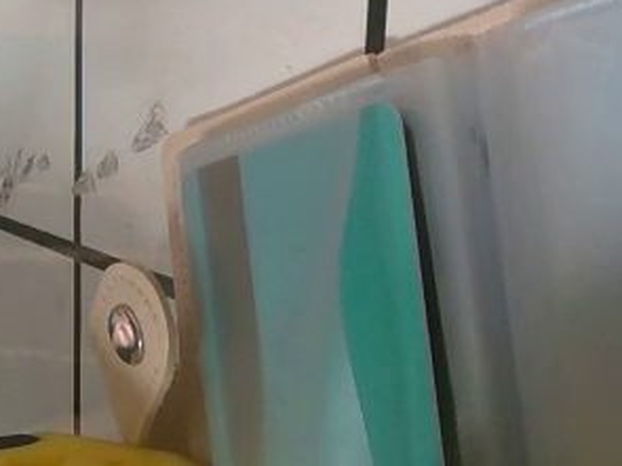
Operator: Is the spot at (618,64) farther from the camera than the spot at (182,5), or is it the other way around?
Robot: The spot at (182,5)
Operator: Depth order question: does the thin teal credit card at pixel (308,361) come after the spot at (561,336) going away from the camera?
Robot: Yes
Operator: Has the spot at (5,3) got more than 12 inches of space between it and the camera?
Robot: No
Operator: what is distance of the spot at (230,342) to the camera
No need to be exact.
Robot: 5 inches
